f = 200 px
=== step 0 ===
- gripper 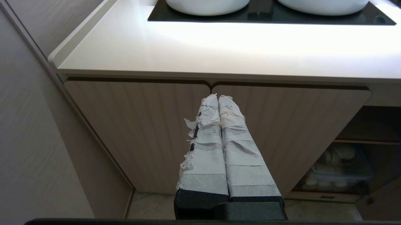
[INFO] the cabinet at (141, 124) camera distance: 27 in.
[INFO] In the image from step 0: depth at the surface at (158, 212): 46 in.
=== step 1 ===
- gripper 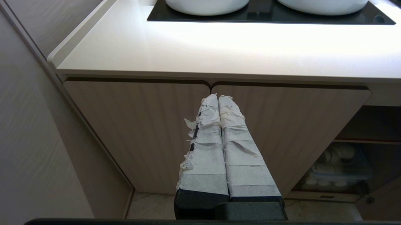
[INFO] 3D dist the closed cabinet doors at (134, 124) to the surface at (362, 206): 49 in.
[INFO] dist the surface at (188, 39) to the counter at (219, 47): 4 in.
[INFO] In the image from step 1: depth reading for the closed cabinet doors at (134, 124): 27 in.
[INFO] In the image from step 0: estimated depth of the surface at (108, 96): 23 in.
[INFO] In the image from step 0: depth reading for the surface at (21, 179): 21 in.
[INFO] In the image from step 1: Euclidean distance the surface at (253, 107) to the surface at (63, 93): 23 in.
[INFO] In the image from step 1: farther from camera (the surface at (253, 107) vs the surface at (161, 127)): The surface at (161, 127).
